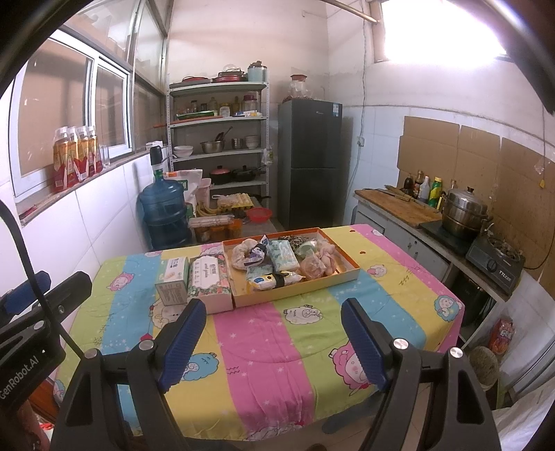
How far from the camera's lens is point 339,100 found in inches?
81.10

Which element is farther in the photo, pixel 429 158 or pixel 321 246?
pixel 429 158

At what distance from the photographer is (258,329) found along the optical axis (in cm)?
37.2

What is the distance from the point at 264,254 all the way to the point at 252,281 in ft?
0.308

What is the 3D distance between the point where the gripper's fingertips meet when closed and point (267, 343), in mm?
257

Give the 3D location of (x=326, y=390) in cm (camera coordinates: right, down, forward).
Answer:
(7.9, 22.8, 26.5)

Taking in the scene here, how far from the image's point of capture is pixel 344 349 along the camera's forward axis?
32.6 centimetres

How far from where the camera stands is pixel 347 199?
240.8 centimetres

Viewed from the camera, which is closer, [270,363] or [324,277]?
[270,363]

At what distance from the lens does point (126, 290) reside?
1.450ft

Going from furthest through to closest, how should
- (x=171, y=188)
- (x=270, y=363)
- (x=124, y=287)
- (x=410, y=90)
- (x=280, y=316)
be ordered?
(x=410, y=90)
(x=171, y=188)
(x=124, y=287)
(x=280, y=316)
(x=270, y=363)

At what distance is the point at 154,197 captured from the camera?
39.22 inches

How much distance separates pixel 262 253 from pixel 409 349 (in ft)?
1.351

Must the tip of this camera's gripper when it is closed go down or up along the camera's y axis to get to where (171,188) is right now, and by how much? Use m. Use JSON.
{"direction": "up", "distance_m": 0.331}

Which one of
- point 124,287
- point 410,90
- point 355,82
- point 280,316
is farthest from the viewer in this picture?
point 355,82

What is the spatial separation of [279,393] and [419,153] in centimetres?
177.2

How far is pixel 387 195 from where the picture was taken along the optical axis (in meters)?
1.341

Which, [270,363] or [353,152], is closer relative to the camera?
[270,363]

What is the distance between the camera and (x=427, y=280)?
47.0cm

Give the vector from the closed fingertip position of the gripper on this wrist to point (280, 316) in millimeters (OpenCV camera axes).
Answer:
(10, 108, 271)

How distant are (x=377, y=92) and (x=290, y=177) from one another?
4.181 feet

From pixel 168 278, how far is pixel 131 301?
5.59 inches

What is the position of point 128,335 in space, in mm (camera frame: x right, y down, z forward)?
(-298, 189, 329)

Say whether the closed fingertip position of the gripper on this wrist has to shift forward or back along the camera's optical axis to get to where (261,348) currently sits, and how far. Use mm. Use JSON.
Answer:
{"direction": "forward", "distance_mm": 207}

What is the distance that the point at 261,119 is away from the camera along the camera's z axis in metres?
1.914

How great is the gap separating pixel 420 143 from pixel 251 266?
1.627 metres

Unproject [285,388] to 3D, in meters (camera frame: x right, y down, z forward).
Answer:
(0.015, 0.222, 0.269)
